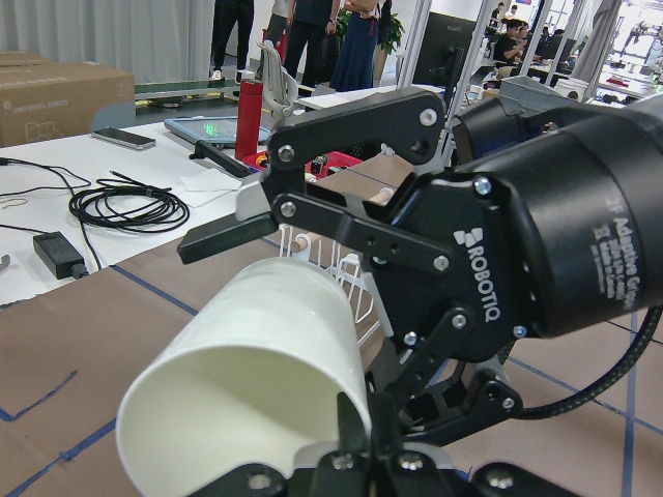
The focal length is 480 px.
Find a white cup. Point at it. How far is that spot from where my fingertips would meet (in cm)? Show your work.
Where the fingertips would meet: pixel (371, 422), depth ≈ 16.0 cm
White cup: pixel (244, 385), depth ≈ 18.3 cm
Ahead = object depth - fingertip depth = 18.3 - 16.0 = 2.3 cm
Right of the fingertips ≈ -4.6 cm
Down from the fingertips ≈ -0.6 cm
Total distance = sqrt(ahead^2 + right^2 + down^2) = sqrt(2.3^2 + (-4.6)^2 + (-0.6)^2) = 5.2 cm
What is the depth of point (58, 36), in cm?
335.4
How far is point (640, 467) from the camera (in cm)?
56.8
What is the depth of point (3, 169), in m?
1.081
